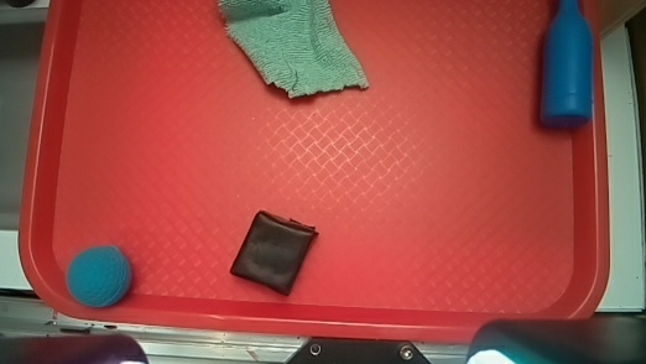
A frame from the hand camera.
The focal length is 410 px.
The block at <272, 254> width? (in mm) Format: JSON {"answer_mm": 42}
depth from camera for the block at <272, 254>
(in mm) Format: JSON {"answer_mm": 279}
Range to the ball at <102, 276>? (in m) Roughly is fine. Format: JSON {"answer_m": 0.27}
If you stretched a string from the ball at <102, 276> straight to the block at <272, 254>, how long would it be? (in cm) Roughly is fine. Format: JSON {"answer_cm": 11}
